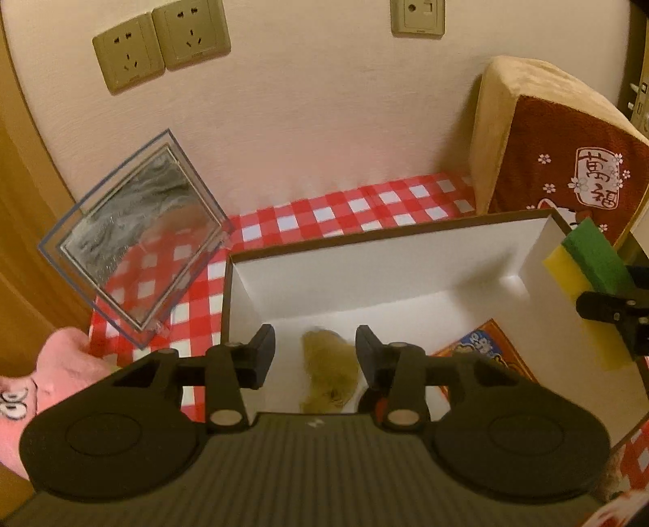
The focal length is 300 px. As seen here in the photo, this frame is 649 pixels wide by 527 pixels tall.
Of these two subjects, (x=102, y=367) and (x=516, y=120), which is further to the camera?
(x=516, y=120)

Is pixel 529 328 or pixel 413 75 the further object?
pixel 413 75

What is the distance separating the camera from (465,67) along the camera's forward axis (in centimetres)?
36.0

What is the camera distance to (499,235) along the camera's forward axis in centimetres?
27.0

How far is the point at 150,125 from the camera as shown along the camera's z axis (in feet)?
1.10

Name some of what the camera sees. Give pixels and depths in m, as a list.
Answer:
- tan plush toy [331,371]: 0.280 m
- white box [365,260]: 0.273 m

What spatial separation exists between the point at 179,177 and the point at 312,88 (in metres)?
0.21

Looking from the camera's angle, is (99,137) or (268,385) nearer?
(268,385)

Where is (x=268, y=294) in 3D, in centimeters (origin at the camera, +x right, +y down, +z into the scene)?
(-4.6, 3.7, 29.5)

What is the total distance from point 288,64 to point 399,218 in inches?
10.42

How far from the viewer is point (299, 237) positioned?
0.42 metres

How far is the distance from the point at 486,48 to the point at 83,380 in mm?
649

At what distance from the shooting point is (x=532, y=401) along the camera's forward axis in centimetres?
5.5

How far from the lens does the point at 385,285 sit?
0.31 metres

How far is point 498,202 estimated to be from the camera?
1.035 ft

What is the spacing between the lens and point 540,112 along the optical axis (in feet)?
0.71

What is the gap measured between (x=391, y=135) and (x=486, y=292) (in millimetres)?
271

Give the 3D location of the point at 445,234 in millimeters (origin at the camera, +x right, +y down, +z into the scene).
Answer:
(120, -21, 261)
